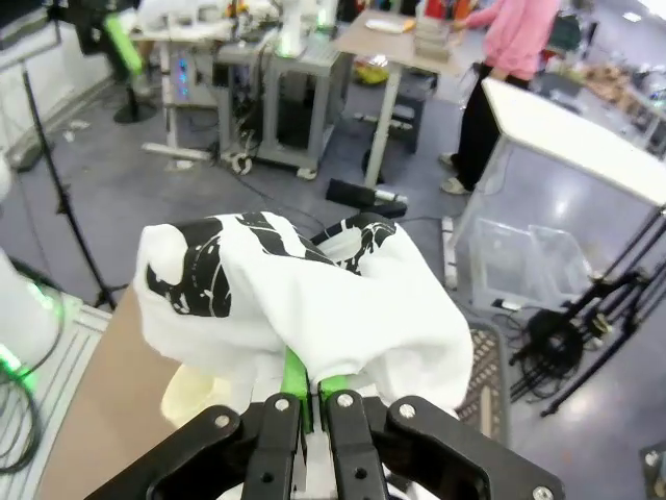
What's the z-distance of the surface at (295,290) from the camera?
I'd say 13.2 centimetres.
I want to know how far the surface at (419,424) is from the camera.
That's 9.1 centimetres.
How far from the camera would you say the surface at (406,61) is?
I'd estimate 148.4 centimetres.
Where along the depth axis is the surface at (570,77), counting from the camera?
About 395.9 centimetres.
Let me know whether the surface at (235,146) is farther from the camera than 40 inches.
yep
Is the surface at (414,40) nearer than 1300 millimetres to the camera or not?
nope
